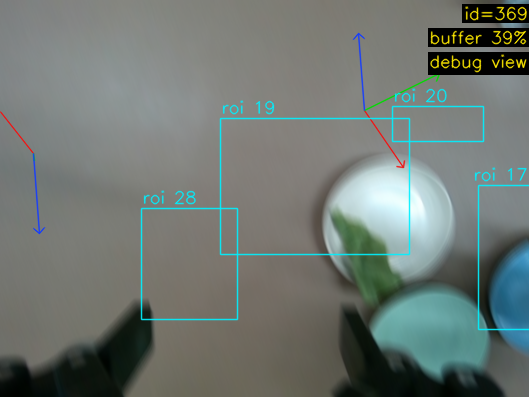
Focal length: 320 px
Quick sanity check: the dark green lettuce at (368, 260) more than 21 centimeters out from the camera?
yes
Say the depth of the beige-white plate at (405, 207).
49.7 centimeters
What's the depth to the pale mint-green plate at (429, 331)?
52.9 centimeters
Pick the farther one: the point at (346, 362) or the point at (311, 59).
the point at (311, 59)
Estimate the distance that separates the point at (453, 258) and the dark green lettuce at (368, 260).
15.3 centimeters
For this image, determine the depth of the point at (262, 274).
51.1 centimeters
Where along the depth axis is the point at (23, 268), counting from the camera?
49.6 centimeters
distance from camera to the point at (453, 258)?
51.9 centimeters
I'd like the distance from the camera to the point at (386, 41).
46.9 centimeters
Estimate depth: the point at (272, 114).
47.7 centimeters
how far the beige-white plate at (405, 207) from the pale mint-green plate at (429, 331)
21.7 centimeters
